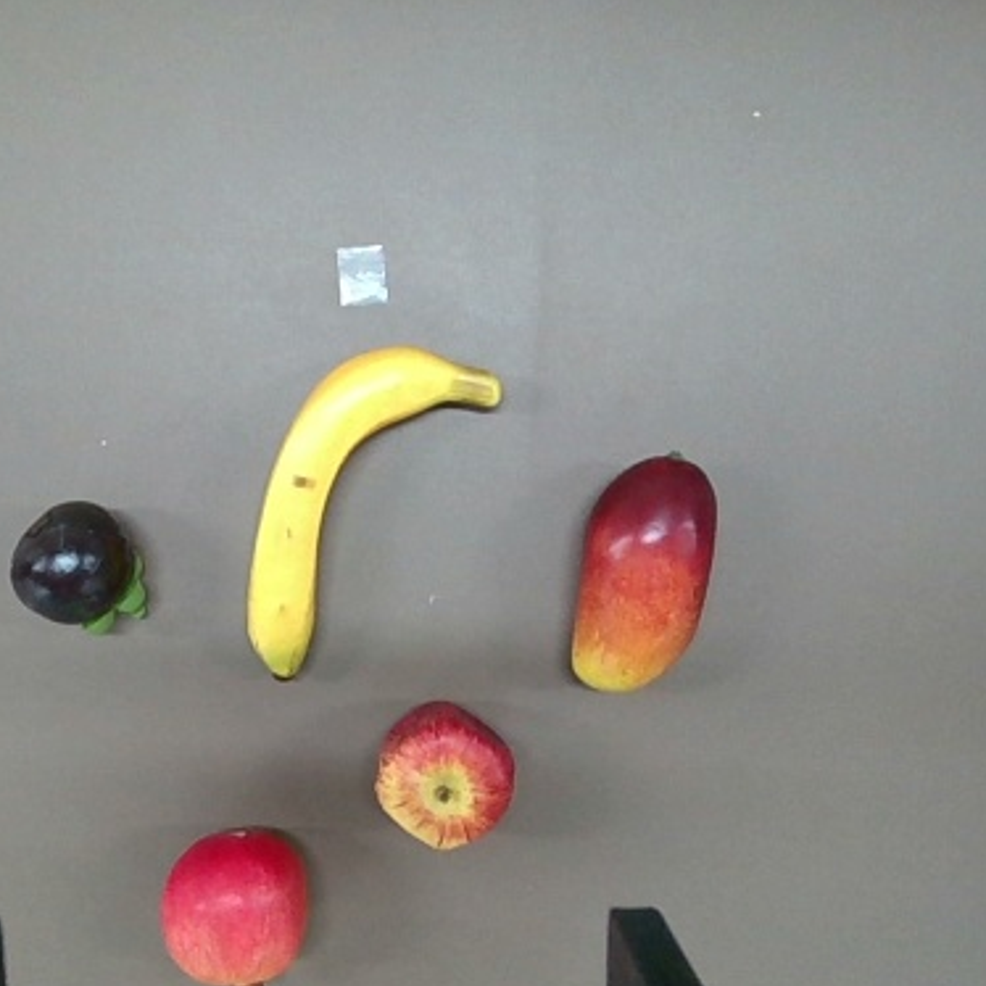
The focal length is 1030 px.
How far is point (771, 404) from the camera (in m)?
0.53
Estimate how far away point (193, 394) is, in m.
0.54
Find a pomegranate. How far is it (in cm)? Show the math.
Location: (238, 908)
Opposite edges: (162, 910), (309, 910)
Apparent size = 309 − 162 = 147 px
True size ≈ 7.5 cm
Depth = focal length × true size ÷ apparent size = 1030 × 7.5 ÷ 147 = 52.6 cm
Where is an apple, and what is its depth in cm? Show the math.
Location: (446, 776)
Opposite edges: (394, 726), (494, 826)
Apparent size = √((494 − 394)² + (826 − 726)²) = 141 px
True size ≈ 6.9 cm
Depth = focal length × true size ÷ apparent size = 1030 × 6.9 ÷ 141 = 50.4 cm
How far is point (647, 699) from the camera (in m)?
0.55
